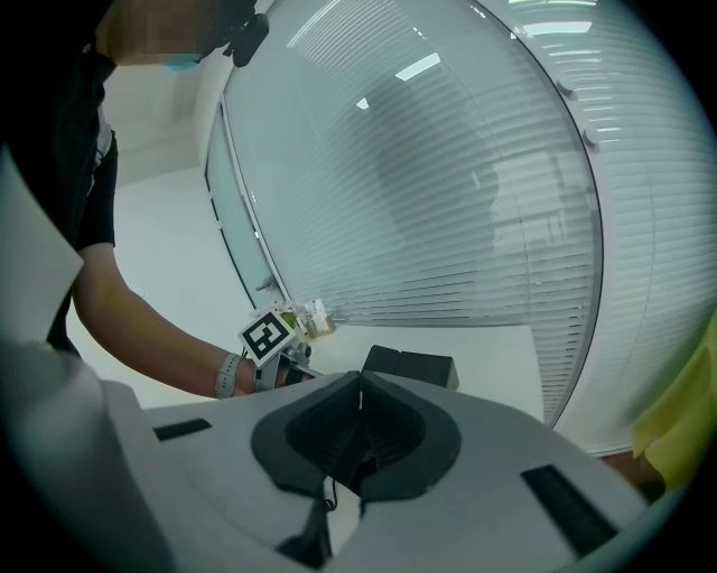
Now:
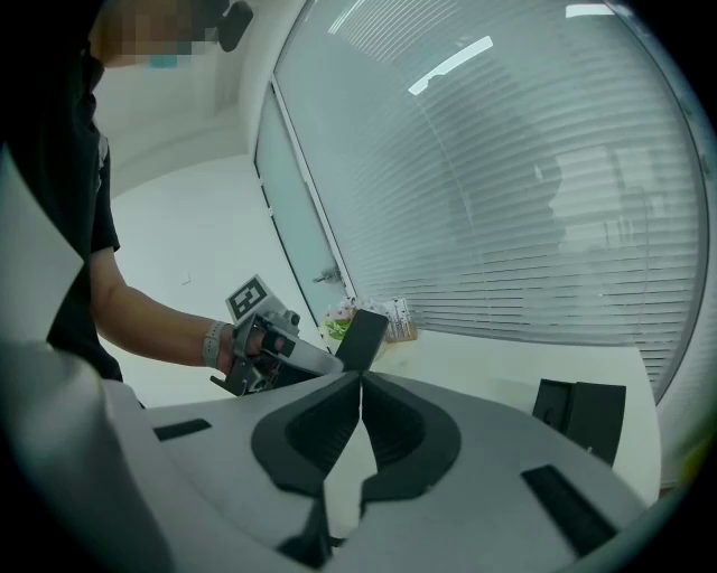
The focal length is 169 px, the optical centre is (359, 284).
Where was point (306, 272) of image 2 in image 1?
[250, 282]
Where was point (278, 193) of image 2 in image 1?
[223, 206]
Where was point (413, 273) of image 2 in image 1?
[326, 276]
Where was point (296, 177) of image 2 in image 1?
[237, 194]
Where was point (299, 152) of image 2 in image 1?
[238, 172]
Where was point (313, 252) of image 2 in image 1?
[254, 262]
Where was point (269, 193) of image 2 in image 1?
[218, 206]
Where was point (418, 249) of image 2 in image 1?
[325, 256]
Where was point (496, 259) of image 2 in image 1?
[378, 259]
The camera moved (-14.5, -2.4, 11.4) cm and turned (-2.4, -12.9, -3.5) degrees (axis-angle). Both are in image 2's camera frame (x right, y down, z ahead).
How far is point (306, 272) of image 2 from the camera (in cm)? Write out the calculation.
Same point in image 1: (250, 282)
Lens distortion: too large to triangulate
Depth ≈ 121.7 cm
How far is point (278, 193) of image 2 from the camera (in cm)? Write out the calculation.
Same point in image 1: (223, 206)
Lens distortion: too large to triangulate
Depth ≈ 106.8 cm
